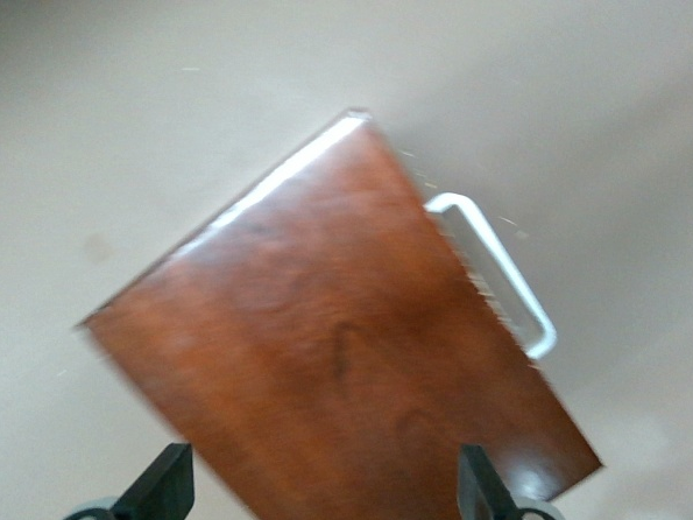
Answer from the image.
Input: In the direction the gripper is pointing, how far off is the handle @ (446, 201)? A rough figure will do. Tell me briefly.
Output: The approach-axis offset between the TCP and the handle @ (446, 201) is 9in.
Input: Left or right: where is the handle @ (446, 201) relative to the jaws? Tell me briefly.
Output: Measured against the claw, the handle @ (446, 201) lies right.
